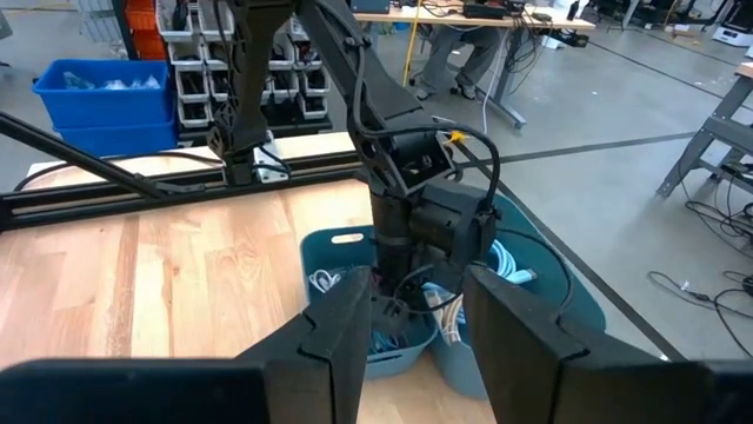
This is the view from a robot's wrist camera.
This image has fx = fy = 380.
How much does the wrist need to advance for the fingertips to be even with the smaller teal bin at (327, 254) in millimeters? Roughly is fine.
395 millimeters
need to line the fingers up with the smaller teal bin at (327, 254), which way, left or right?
Left
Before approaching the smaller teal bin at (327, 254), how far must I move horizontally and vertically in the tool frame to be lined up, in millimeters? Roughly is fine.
84 millimeters left, then 190 millimeters down
